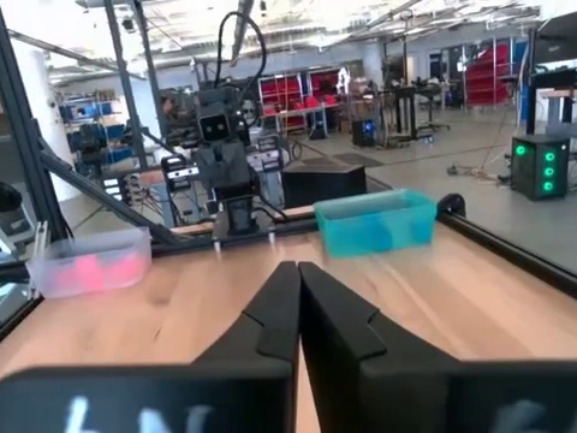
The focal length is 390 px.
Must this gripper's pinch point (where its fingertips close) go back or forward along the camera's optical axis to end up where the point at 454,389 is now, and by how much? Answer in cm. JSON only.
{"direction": "back", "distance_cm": 7.3}

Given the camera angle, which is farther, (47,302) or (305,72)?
(305,72)

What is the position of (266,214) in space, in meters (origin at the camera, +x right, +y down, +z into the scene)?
(-0.049, -0.004, 0.825)

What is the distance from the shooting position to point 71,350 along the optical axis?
473 millimetres

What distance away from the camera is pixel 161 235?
75.5 centimetres

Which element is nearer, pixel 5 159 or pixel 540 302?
pixel 540 302

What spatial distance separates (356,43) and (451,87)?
1445mm

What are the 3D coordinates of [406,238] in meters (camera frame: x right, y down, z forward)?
(0.193, 0.036, 0.650)

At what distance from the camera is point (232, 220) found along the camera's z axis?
30.26 inches

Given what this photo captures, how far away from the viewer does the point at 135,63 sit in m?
3.792

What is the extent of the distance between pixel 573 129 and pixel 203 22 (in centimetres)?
379.9

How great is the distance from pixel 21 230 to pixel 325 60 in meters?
4.138

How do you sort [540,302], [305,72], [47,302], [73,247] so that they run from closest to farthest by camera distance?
1. [540,302]
2. [47,302]
3. [73,247]
4. [305,72]

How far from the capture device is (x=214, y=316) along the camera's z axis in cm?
51.1

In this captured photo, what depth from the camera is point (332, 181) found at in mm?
2565

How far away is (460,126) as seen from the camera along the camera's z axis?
18.845 ft

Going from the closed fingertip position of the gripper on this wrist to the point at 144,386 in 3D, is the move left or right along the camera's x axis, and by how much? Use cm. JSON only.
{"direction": "left", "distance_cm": 1.6}

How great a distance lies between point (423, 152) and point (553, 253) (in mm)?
3055

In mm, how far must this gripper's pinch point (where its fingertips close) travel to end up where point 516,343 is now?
372

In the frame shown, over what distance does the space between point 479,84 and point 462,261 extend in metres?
5.533

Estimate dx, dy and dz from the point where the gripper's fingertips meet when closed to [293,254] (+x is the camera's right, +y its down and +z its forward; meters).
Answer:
(0.004, 0.047, 0.570)

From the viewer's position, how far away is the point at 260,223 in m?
0.794

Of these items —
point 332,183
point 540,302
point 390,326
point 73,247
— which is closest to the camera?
point 390,326

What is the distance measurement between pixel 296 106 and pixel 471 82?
92.58 inches

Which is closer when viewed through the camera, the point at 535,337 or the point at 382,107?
the point at 535,337

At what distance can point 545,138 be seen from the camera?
336.9cm

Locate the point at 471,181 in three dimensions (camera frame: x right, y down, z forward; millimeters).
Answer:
(1868, -365, 4083)
